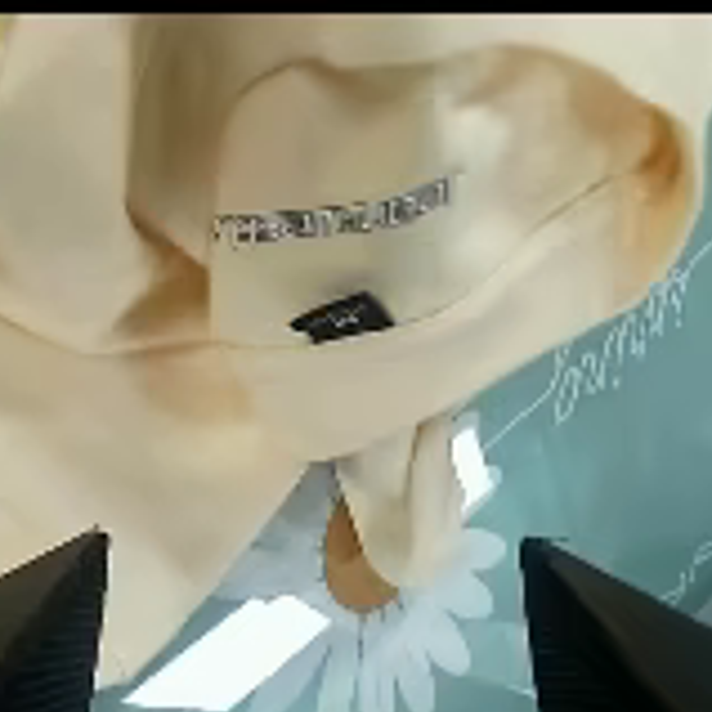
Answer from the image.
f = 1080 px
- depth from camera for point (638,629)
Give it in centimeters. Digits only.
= 9
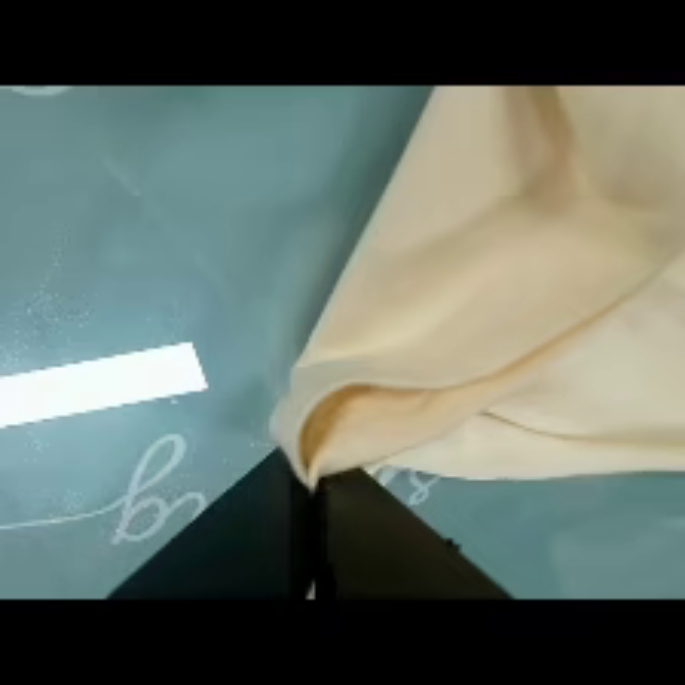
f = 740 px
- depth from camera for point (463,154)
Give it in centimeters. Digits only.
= 15
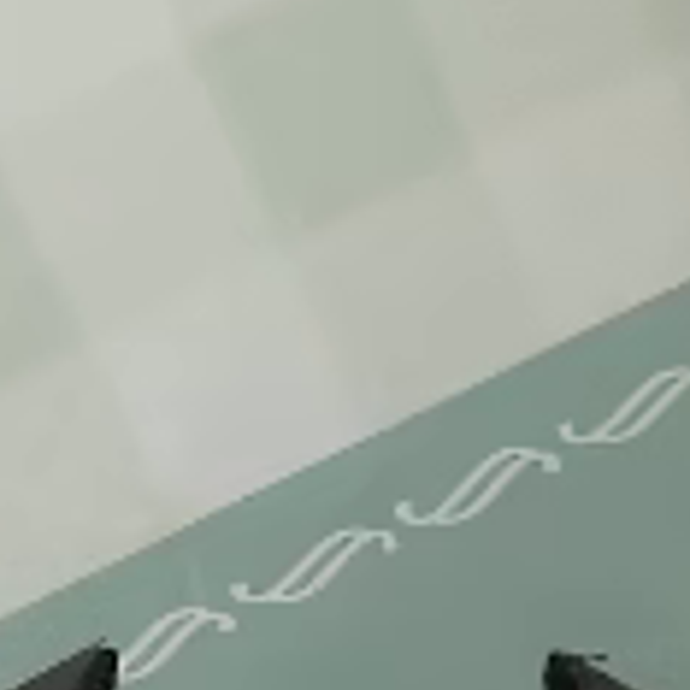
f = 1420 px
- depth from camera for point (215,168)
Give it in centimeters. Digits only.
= 26
